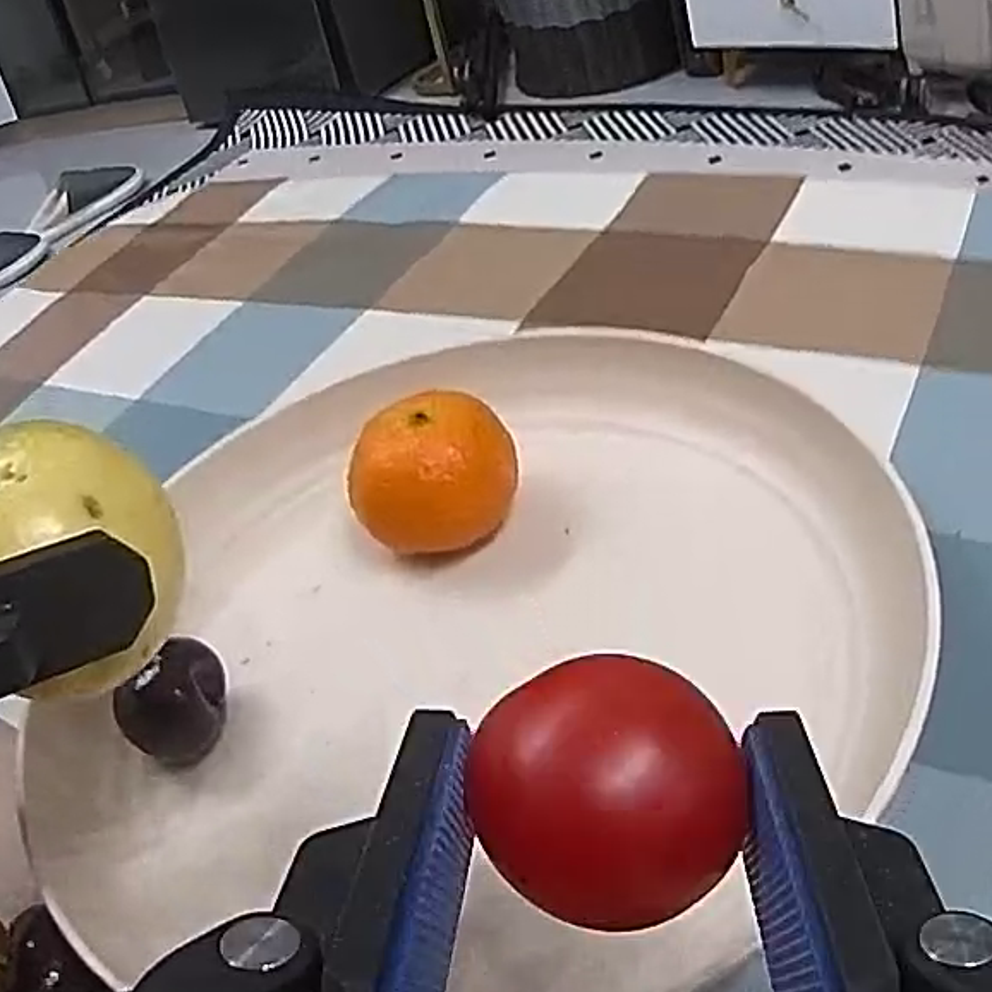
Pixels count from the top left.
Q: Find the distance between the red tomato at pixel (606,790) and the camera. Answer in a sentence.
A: From where the picture was taken, the red tomato at pixel (606,790) is about 11 cm away.
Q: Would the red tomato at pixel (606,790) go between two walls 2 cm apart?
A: no
